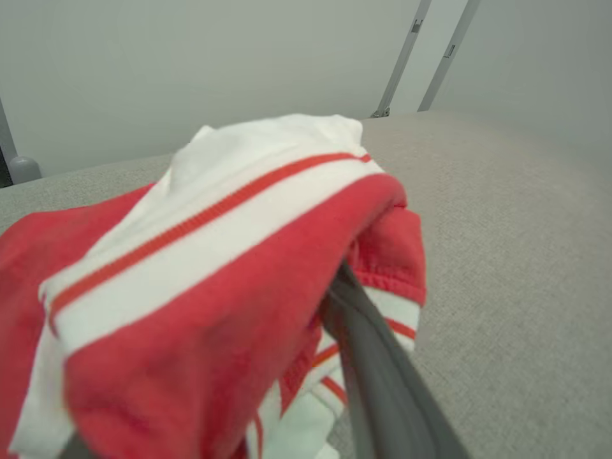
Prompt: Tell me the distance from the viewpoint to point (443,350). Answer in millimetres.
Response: 200 mm.

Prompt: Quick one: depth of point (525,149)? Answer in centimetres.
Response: 57.7 cm.

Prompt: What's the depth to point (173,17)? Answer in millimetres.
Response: 460 mm.

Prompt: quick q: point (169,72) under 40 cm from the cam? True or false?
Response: False.

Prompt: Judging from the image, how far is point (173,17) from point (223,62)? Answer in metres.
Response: 0.125 m.

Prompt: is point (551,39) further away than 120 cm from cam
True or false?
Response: False.

